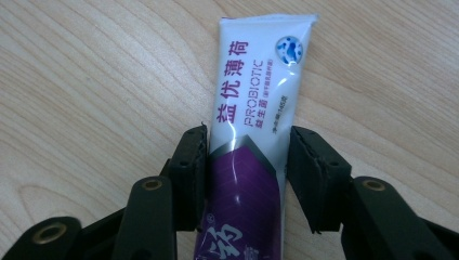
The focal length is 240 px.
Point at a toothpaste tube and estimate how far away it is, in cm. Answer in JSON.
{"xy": [263, 40], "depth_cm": 10.2}
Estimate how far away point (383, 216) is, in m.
0.054
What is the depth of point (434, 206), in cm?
10.9
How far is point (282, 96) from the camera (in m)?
0.098
